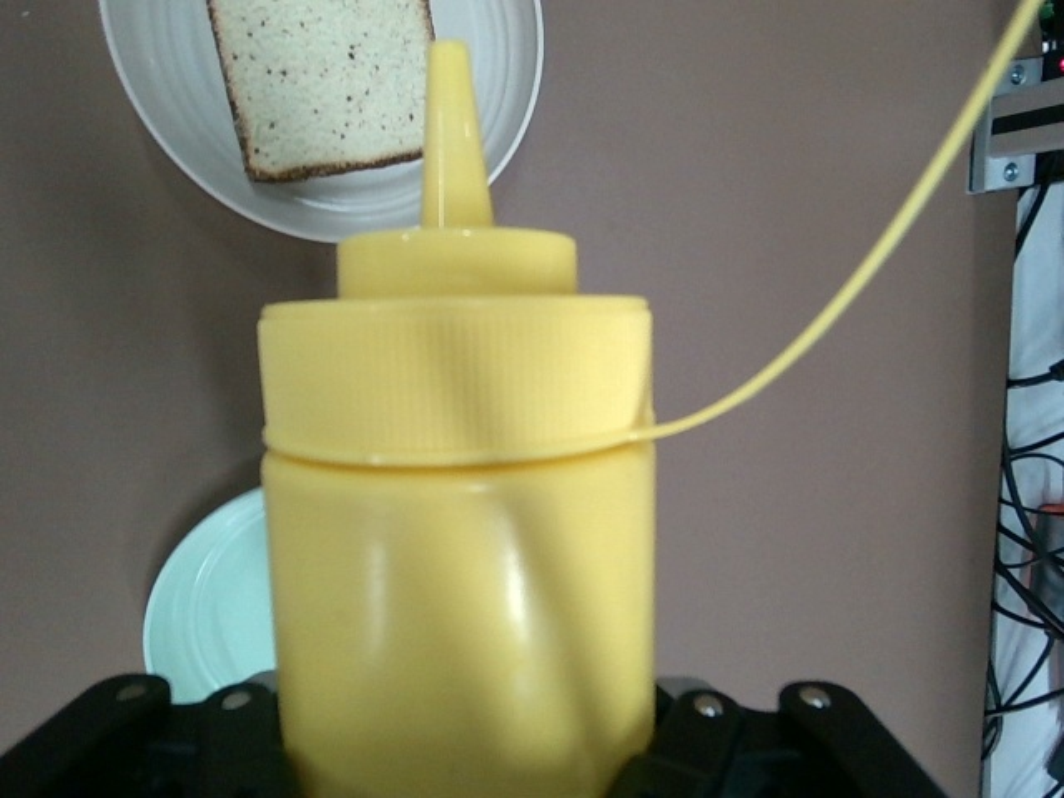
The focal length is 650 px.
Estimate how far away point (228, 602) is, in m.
0.365
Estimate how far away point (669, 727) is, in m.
0.104
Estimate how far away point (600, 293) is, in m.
0.388
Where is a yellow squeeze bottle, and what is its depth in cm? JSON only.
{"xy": [456, 481], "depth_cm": 7.7}
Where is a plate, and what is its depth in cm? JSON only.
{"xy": [160, 40], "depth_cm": 29.4}
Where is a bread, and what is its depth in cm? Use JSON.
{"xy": [323, 73], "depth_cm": 30.9}
